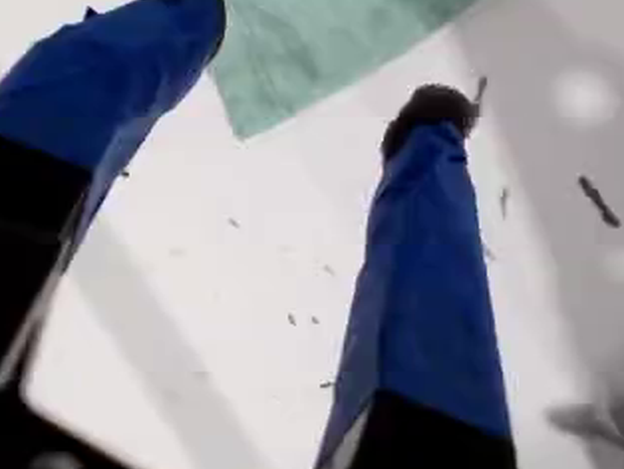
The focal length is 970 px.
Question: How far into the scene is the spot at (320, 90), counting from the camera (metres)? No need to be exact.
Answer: Roughly 0.26 m

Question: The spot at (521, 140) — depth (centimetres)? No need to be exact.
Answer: Roughly 24 cm

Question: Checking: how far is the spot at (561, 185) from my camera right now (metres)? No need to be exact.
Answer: Roughly 0.24 m

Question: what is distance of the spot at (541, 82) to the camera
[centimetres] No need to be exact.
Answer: Roughly 23 cm

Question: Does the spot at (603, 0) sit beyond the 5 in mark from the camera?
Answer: Yes

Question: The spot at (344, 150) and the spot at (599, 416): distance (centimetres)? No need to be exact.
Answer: Roughly 11 cm

